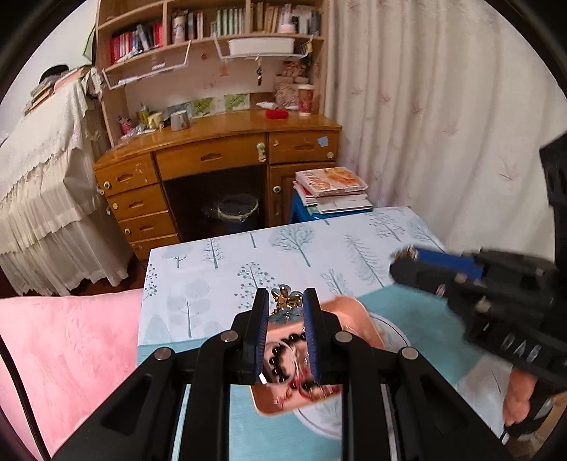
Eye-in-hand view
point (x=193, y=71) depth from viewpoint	91.6 cm
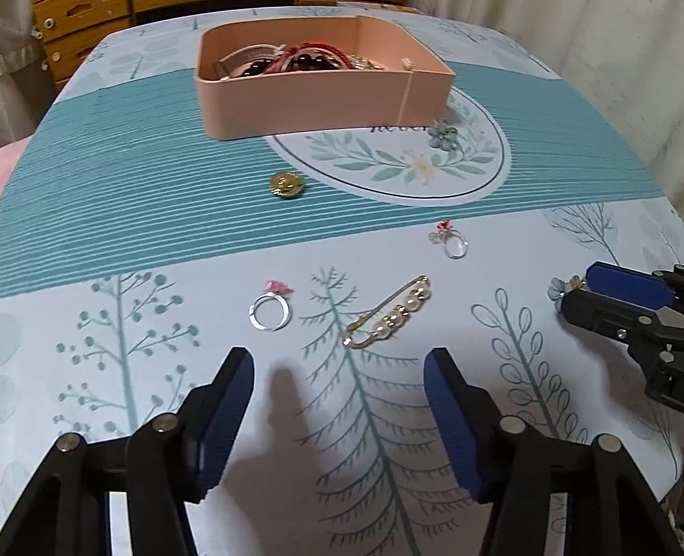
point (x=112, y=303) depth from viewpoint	14.6 cm
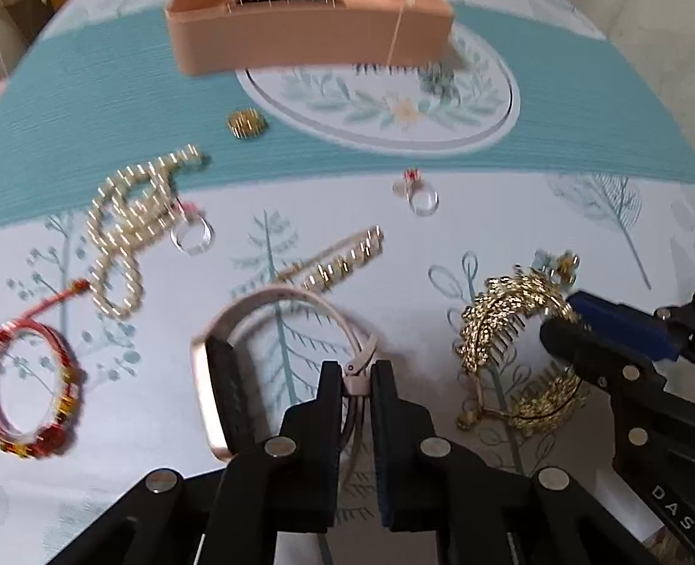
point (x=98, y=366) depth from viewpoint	13.2 cm
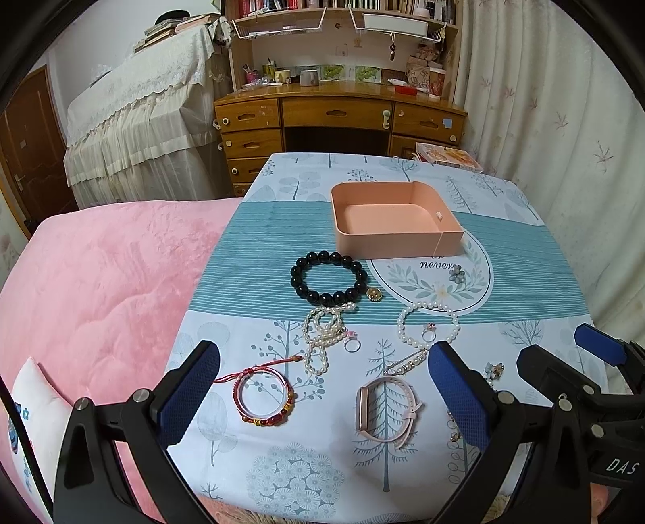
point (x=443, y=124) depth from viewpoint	86.1 cm
